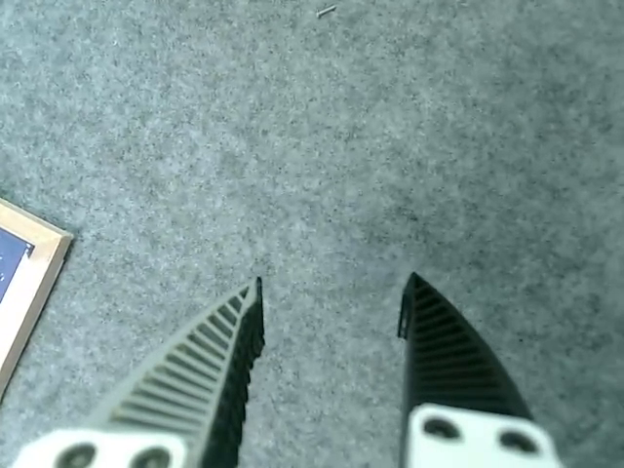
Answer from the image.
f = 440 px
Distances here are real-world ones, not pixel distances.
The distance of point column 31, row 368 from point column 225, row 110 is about 6 inches.
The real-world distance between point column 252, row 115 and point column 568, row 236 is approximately 5 inches.
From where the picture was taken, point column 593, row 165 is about 7 inches away.
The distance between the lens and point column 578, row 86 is 7 inches.
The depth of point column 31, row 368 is 8 inches.
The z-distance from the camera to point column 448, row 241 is 7 inches.
